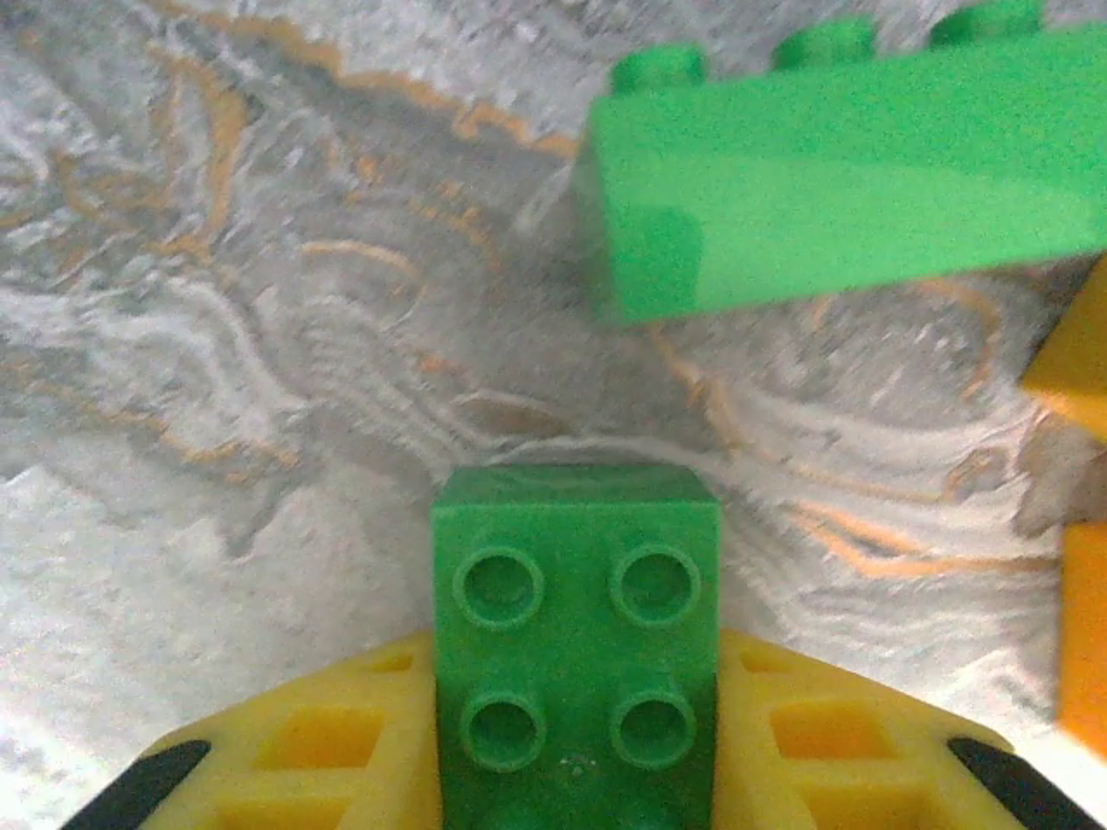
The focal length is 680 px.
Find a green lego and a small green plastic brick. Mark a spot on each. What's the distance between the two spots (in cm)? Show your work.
Green lego: at (839, 172), depth: about 5.8 cm
Small green plastic brick: at (578, 571), depth: about 7.2 cm
Difference across the image: about 4.3 cm
Depth difference = 7.2 - 5.8 = 1.4 cm
Distance = sqrt(difference across the image^2 + depth difference^2) = sqrt(4.3^2 + 1.4^2) = 4.5 cm
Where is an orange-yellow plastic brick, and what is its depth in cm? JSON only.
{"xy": [1078, 718], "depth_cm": 9.7}
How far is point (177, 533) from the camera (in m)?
0.091
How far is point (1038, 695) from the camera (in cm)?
10.0
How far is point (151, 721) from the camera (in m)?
0.094
